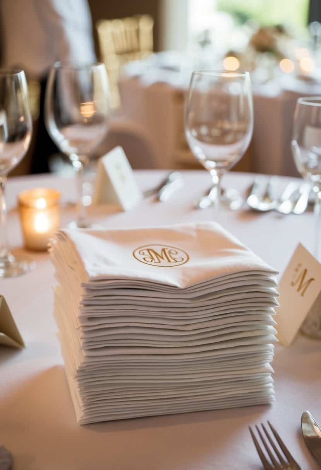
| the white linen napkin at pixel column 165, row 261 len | 0.186 metres. |
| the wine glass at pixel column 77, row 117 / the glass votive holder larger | The wine glass. |
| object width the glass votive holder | 0.046 metres. |
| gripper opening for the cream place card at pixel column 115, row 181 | 0.052 metres. |
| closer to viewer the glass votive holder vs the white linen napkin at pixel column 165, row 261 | The white linen napkin. |
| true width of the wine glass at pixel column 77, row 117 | 0.073 metres. |
